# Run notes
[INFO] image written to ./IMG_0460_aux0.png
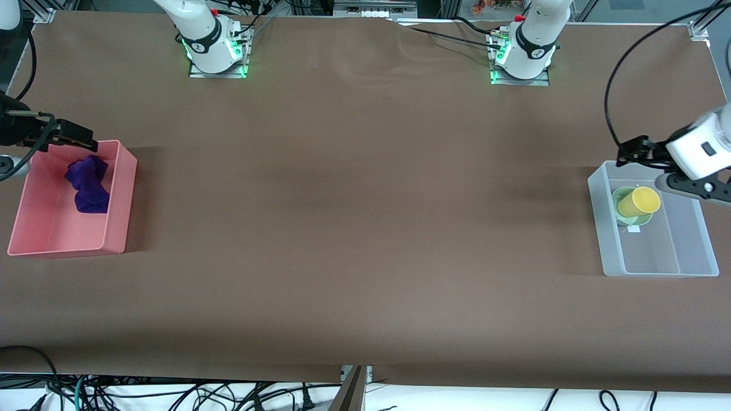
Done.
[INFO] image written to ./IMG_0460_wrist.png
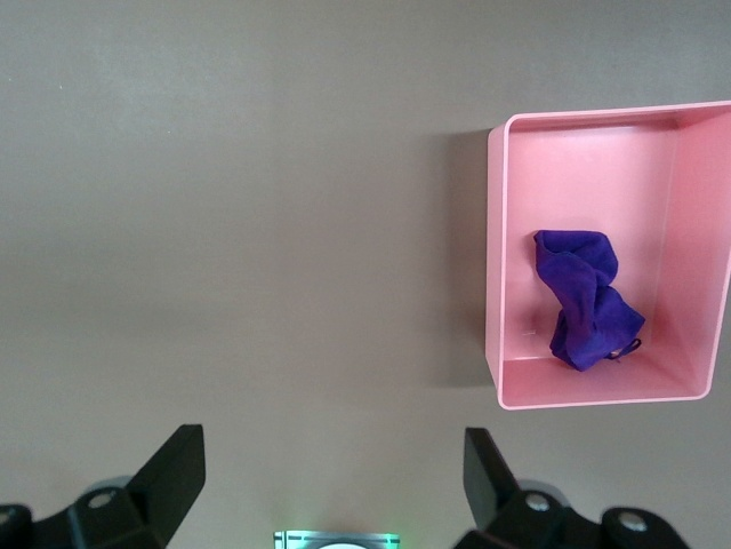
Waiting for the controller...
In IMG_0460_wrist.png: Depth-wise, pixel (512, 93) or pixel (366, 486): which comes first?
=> Pixel (512, 93).
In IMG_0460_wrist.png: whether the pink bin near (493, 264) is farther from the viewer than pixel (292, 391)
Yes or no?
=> No.
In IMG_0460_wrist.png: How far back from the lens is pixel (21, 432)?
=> ~63.7 cm.
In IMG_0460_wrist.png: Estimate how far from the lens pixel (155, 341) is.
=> ~59.3 cm.
